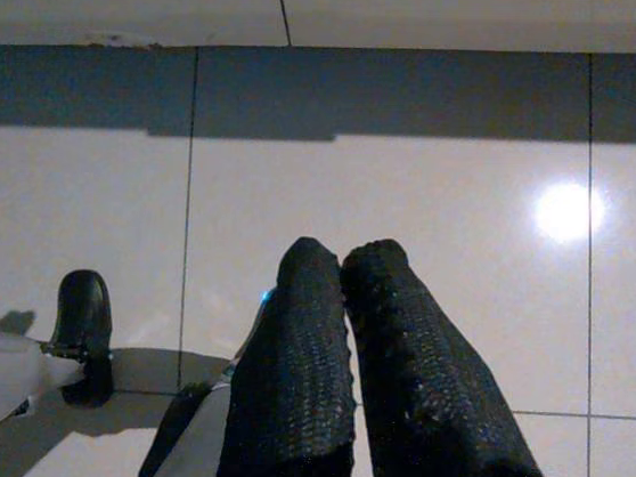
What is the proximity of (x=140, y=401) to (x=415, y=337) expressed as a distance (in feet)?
2.193

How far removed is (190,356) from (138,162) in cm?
28.6

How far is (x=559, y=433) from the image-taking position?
0.643 m

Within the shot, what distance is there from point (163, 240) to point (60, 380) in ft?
0.714

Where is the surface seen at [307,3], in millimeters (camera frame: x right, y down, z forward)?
(-12, -263, 502)

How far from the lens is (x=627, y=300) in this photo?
0.635 meters

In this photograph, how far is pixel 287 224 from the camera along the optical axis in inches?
25.47

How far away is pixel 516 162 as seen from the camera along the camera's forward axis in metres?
0.636

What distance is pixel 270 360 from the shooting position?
6.2 cm

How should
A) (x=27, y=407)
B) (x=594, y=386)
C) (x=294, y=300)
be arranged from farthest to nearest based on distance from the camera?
(x=594, y=386) → (x=27, y=407) → (x=294, y=300)

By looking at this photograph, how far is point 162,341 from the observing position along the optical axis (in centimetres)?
64.9

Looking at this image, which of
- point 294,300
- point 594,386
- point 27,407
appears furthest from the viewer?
point 594,386

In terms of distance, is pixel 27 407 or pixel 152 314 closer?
pixel 27 407

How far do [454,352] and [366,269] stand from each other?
2.3 cm

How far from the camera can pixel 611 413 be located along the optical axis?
630mm

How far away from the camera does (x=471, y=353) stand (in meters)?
0.067

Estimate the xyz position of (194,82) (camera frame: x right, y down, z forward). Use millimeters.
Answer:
(-181, -227, 656)

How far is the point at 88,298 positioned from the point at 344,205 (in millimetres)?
380

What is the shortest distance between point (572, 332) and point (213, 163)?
21.76 inches

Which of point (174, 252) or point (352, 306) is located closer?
point (352, 306)

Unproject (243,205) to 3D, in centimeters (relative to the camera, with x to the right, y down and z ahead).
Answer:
(-10.6, -4.6, 64.6)

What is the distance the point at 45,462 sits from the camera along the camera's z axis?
644 mm

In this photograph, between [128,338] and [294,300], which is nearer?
[294,300]
